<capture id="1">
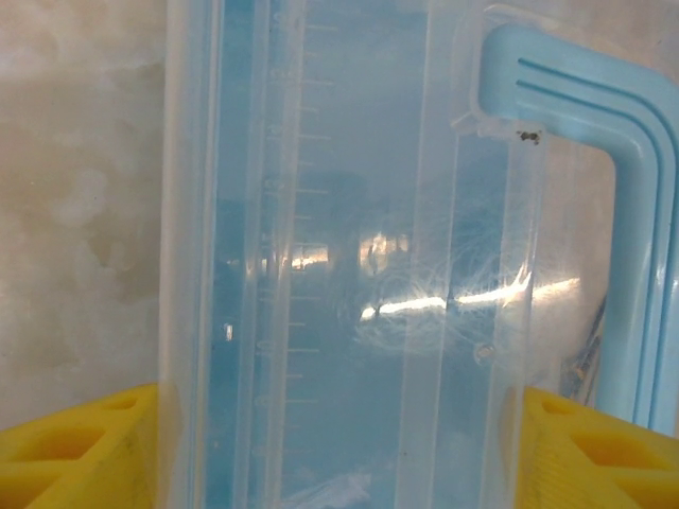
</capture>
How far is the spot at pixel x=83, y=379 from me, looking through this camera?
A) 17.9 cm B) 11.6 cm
A

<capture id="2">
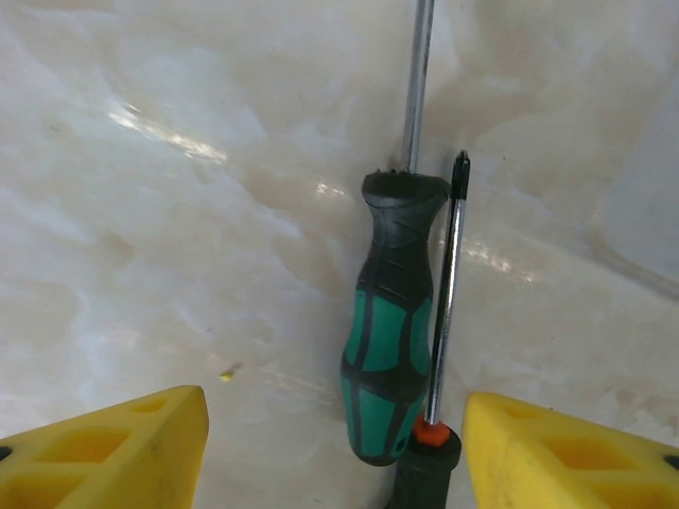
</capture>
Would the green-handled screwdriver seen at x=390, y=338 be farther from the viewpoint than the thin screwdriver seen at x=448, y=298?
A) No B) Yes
A

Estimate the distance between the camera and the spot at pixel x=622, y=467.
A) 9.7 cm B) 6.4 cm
B

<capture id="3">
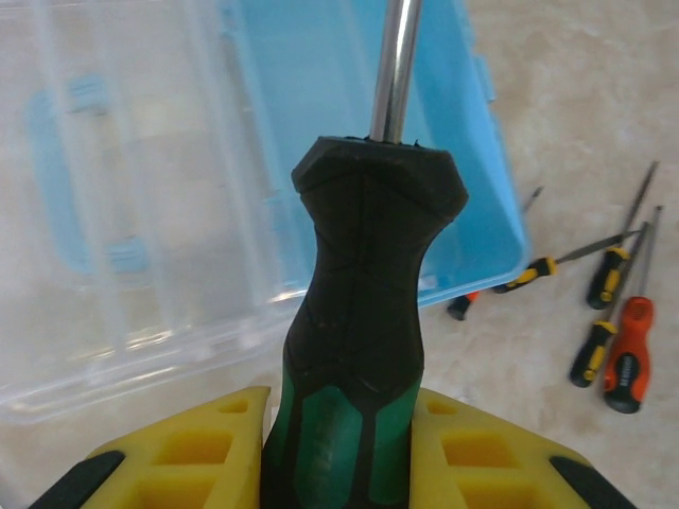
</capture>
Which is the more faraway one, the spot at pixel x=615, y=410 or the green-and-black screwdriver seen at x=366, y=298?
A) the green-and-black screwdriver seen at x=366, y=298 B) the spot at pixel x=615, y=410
B

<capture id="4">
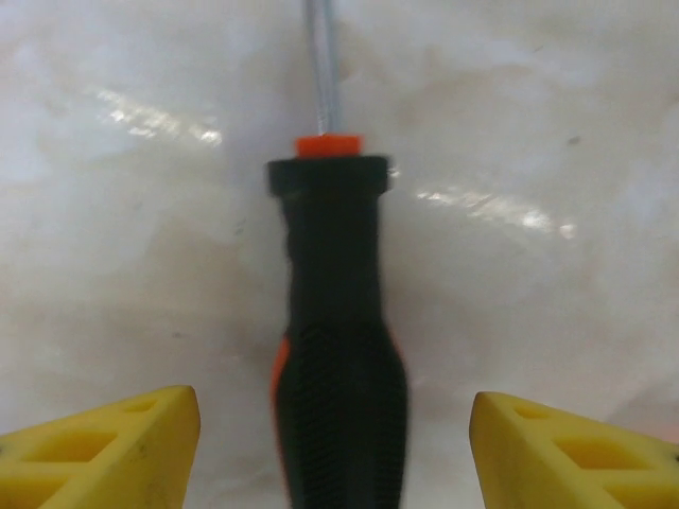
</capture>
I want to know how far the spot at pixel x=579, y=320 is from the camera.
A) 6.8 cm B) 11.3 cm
B

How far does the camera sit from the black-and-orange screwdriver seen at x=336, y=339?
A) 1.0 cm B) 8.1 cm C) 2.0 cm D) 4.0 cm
B

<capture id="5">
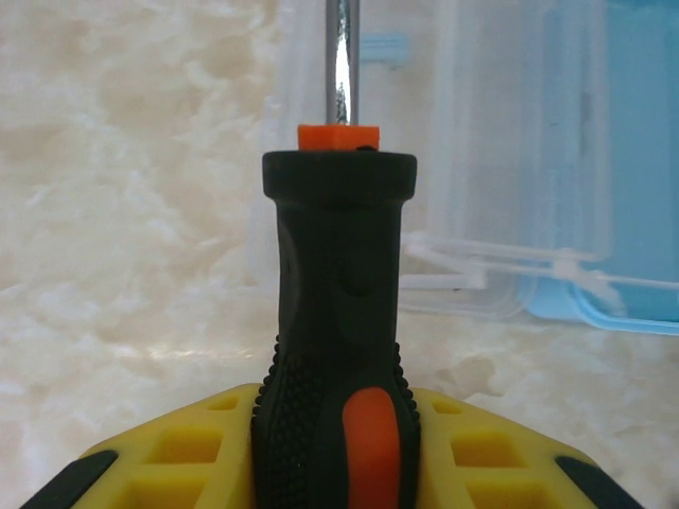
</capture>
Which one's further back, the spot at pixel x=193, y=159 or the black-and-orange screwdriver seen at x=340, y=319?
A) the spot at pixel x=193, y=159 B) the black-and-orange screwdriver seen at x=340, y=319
A

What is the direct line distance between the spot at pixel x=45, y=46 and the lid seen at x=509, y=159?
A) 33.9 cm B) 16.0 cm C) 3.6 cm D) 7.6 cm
A

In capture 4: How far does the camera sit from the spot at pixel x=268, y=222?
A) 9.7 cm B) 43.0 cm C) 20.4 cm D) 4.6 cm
A

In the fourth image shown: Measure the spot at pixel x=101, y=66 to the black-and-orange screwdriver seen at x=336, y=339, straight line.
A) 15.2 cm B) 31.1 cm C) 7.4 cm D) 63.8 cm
C

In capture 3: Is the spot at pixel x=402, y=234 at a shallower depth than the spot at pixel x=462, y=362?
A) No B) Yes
B

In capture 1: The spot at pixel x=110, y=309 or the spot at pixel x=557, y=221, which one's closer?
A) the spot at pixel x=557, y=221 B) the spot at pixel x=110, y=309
B

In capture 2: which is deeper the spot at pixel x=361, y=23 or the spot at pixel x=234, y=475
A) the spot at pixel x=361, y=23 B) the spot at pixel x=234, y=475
B

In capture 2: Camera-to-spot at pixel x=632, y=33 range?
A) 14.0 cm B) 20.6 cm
A

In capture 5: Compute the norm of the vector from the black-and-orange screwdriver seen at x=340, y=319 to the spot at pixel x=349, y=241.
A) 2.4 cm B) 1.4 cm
B

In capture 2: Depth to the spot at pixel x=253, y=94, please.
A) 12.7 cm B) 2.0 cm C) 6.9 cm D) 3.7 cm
A

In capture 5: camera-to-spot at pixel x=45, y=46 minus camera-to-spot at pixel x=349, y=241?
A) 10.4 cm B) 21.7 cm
B

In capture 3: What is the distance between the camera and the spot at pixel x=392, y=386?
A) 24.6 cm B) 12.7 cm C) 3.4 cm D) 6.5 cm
D

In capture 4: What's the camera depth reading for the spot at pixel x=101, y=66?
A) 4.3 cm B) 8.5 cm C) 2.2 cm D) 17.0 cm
B

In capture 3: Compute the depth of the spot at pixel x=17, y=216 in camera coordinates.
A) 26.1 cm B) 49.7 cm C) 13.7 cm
A

